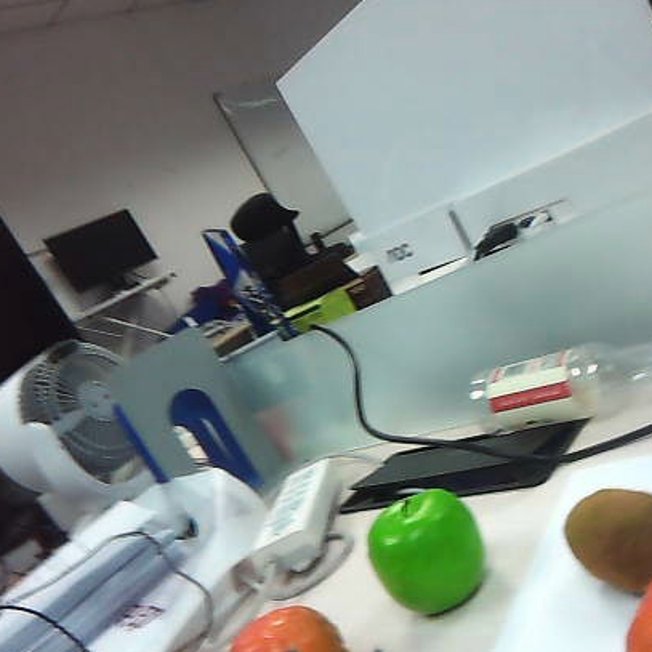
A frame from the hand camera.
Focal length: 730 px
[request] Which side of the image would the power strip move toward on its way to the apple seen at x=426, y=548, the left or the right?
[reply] right
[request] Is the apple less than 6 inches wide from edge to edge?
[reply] Yes
